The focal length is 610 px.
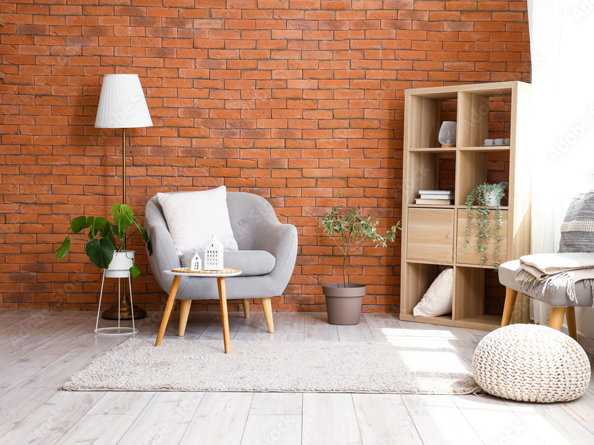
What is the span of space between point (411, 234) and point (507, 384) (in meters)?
1.78

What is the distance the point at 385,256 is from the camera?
169 inches

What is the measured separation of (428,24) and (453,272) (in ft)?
5.69

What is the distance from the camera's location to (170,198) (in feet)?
12.3

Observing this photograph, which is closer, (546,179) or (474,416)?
(474,416)

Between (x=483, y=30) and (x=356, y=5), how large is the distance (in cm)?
90

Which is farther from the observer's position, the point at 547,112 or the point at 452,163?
the point at 452,163

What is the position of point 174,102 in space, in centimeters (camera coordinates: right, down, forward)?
(-86, -84, 427)

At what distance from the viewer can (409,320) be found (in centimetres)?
398

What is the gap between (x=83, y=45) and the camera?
13.9 feet

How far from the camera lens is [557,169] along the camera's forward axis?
10.8ft

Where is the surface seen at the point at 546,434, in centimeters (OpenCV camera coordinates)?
(82, 70, 198)

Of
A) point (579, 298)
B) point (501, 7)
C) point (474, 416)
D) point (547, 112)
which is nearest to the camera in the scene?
point (474, 416)

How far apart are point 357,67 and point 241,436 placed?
2946 millimetres

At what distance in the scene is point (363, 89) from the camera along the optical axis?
4.25 metres

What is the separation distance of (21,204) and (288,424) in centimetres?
301

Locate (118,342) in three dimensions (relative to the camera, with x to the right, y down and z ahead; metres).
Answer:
(-0.97, 0.65, 3.32)

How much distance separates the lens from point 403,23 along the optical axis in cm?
421

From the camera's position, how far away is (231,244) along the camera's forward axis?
3.80m

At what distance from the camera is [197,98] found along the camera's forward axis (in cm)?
426

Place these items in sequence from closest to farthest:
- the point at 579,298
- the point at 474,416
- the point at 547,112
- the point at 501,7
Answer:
the point at 474,416 → the point at 579,298 → the point at 547,112 → the point at 501,7

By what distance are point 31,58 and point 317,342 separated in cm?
279

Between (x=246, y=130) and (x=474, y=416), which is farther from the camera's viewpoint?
(x=246, y=130)
